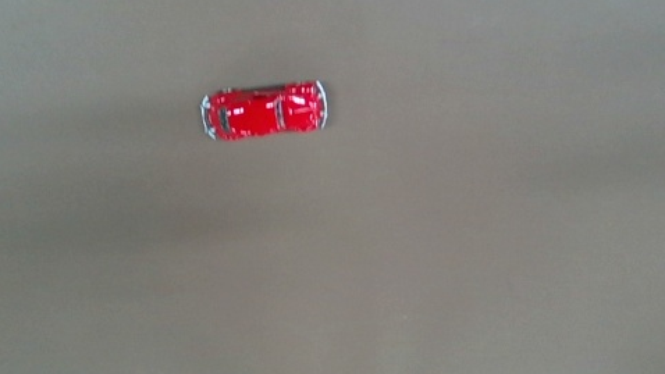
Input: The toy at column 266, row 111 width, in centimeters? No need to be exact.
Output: 4 cm
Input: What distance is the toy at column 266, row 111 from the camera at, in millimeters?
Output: 488 mm
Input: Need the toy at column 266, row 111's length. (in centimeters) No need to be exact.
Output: 12 cm
